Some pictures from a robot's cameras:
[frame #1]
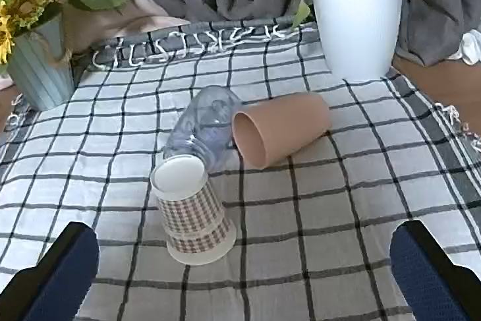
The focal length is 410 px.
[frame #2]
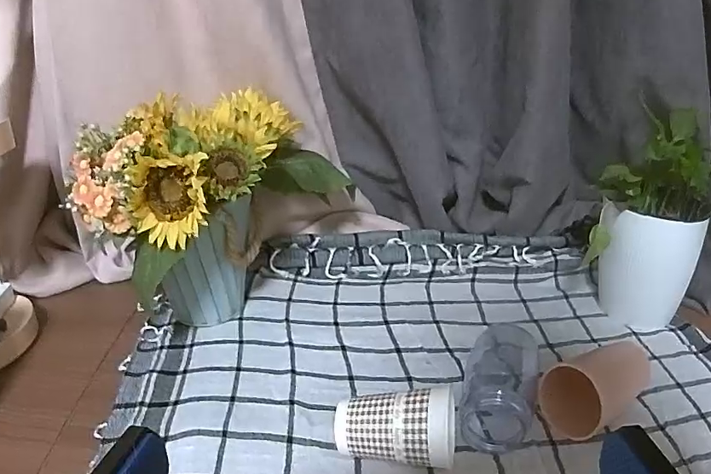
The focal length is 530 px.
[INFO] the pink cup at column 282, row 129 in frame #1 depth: 46.4 centimetres
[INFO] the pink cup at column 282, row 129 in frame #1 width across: 7.1 centimetres
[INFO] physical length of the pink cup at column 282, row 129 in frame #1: 12.5 centimetres
